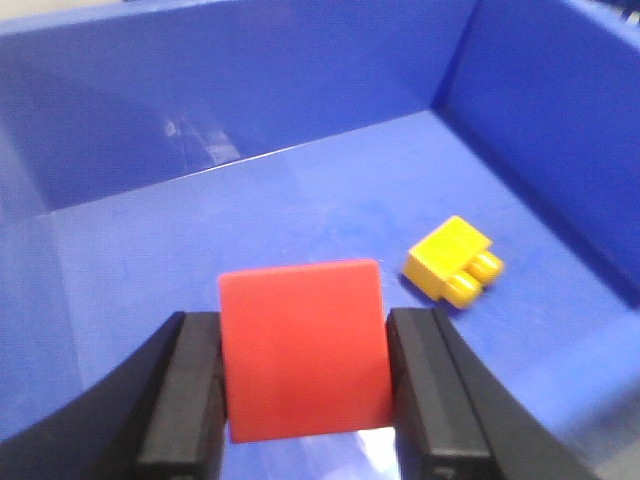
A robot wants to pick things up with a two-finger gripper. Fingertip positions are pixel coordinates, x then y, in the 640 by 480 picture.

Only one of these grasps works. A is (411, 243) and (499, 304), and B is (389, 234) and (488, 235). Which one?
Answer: A

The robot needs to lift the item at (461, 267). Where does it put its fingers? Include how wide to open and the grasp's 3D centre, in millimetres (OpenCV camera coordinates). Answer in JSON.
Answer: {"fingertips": [[409, 241], [495, 312]], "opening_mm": 89, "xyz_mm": [116, 48, 410]}

